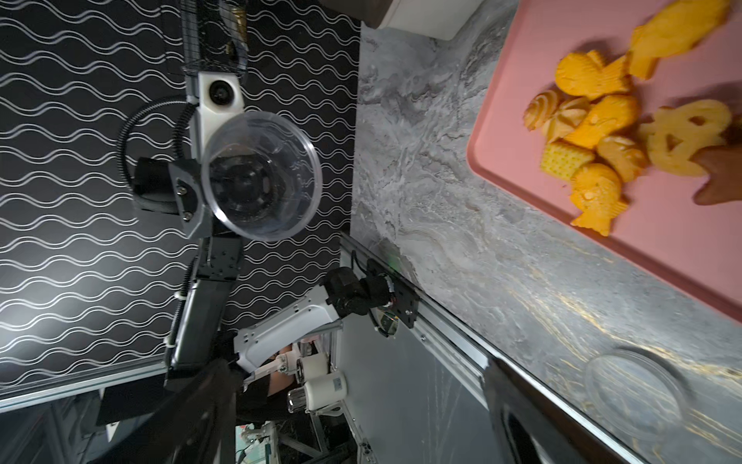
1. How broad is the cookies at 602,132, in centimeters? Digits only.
2.9
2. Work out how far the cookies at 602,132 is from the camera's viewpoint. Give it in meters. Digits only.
0.229
